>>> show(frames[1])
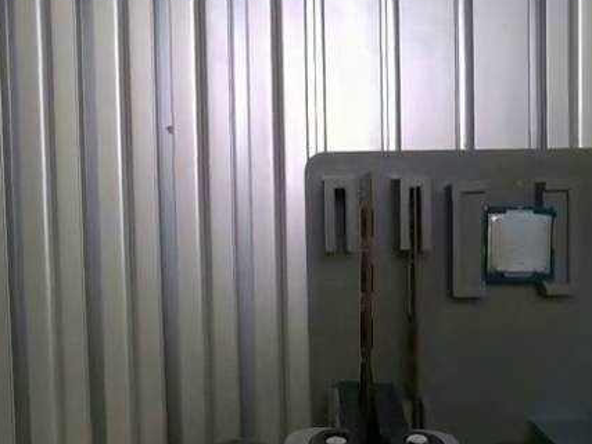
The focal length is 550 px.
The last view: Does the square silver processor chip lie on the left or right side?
right
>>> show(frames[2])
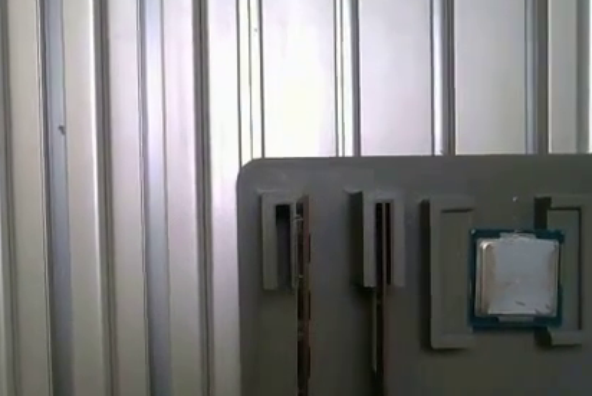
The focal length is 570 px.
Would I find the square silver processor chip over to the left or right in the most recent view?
right
